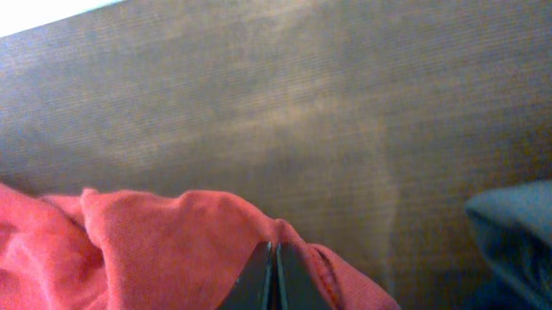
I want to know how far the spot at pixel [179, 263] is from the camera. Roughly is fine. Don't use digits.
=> ten centimetres
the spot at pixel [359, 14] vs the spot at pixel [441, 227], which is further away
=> the spot at pixel [359, 14]
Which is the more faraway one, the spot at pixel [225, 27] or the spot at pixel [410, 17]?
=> the spot at pixel [225, 27]
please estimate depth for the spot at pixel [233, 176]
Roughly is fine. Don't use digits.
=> twelve centimetres
